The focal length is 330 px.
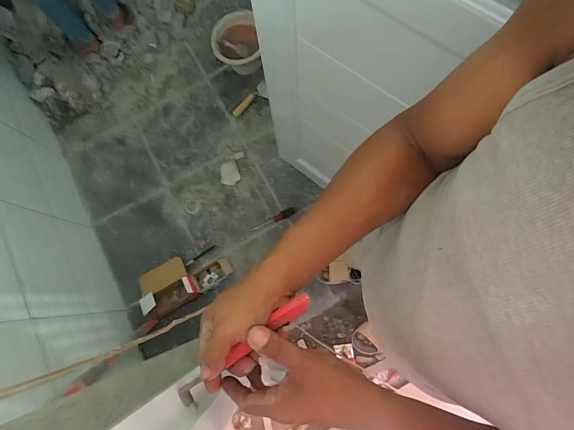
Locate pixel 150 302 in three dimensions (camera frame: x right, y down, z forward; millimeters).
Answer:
(-514, 331, 1204)

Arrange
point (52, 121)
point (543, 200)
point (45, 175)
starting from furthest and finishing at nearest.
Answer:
point (52, 121) > point (45, 175) > point (543, 200)

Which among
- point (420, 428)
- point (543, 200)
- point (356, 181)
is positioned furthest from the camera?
point (356, 181)

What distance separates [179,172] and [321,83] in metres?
0.90

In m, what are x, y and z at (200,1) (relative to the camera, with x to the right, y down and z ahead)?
(-0.437, -1.065, 1.627)

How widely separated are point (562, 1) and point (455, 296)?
208mm

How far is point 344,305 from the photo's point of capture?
1265mm

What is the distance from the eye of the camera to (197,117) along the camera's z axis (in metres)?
1.43

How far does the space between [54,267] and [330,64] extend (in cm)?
105.4

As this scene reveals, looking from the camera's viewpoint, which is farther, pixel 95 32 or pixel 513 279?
pixel 95 32

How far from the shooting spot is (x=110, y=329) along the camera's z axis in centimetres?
116.0

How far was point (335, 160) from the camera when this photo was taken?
3.404 ft

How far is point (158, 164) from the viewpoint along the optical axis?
143.4cm

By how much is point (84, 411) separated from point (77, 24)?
5.657 feet

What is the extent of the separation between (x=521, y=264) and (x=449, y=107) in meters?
0.16

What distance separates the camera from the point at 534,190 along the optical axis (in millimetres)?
194

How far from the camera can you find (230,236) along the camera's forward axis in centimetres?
131.6

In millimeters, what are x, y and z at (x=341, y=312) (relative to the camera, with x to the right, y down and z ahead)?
(207, 376, 1260)

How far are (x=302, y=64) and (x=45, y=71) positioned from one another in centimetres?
137.4

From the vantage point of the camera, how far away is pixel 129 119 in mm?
1589

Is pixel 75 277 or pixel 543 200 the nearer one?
pixel 543 200

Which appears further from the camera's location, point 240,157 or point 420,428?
point 240,157

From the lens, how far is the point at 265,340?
0.967 ft
